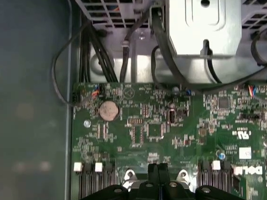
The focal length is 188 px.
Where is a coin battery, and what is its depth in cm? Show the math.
Position in the image: (108, 110)
Edge pixels: (101, 103), (116, 117)
Size in the image = sqrt((116 - 101)**2 + (117 - 103)**2) = 21 px
Real size ~ 2.1 cm
Depth = focal length * real size / size in the image = 188 * 2.1 / 21 = 18.8 cm
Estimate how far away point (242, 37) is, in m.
0.221
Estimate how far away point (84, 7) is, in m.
0.167
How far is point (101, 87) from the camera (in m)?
0.189
